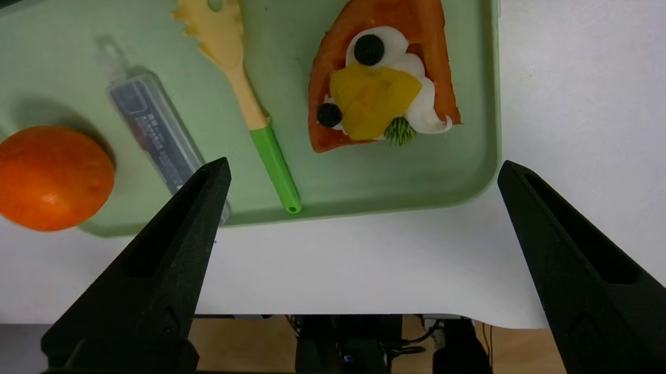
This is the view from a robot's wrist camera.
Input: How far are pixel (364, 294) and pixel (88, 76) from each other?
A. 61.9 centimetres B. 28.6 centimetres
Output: B. 28.6 centimetres
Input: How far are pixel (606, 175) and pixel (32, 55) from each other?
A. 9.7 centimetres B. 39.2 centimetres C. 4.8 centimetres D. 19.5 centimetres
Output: B. 39.2 centimetres
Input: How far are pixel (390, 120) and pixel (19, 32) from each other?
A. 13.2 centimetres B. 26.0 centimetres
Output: B. 26.0 centimetres
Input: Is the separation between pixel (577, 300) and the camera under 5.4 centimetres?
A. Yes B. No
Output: B. No
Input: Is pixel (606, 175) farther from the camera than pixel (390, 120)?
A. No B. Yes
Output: B. Yes
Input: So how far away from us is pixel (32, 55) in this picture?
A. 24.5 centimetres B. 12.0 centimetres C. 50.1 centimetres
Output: A. 24.5 centimetres
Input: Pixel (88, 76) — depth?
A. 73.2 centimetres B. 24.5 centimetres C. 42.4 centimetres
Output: B. 24.5 centimetres
